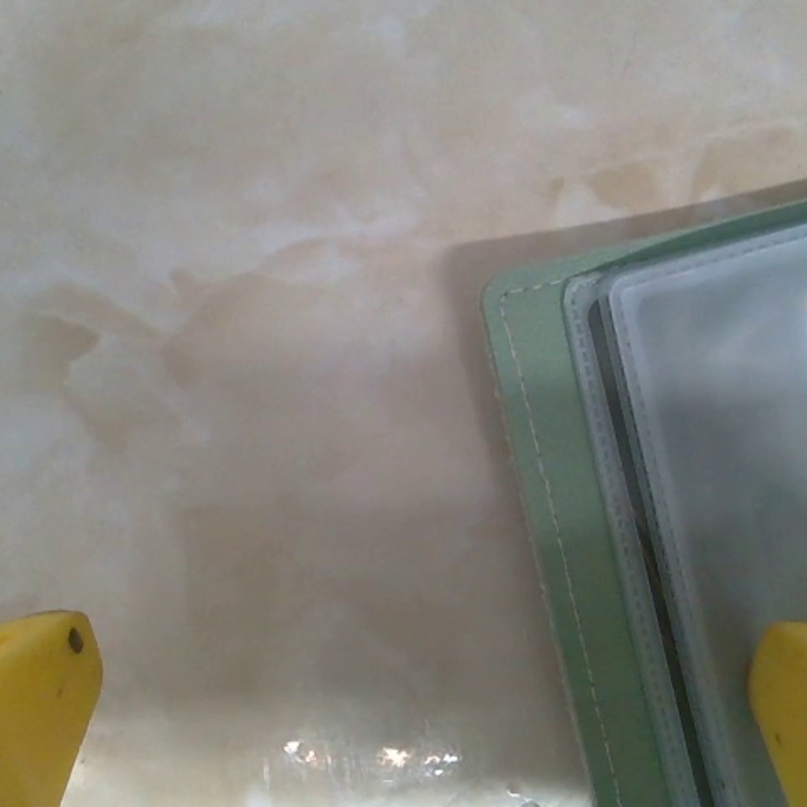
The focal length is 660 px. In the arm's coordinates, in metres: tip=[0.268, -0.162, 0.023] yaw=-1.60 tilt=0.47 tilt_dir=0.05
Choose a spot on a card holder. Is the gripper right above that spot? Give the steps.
Card holder: pixel (540, 557)
Spot straight below the gripper: (428, 621)
Offset right in the image ~ 0.018 m
Offset up in the image ~ 0.012 m
Image right, in the arm's axes = (cos(yaw), sin(yaw)) = (cos(-1.60), sin(-1.60)) = (-0.029, -1.000)
Image up, in the arm's axes = (-sin(yaw), cos(yaw)) = (1.000, -0.029)
Move = offset right * image right + offset up * image up = 0.018 * (-0.029, -1.000) + 0.012 * (1.000, -0.029) = (0.011, -0.018) m
Goal = tip + move = (0.268, -0.162) + (0.011, -0.018) = (0.279, -0.180) m
Length of the move = sqrt(0.011**2 + (-0.018)**2) = 0.021 m
Lined up (within 0.02 m)? 0.021 >= 0.02, so no
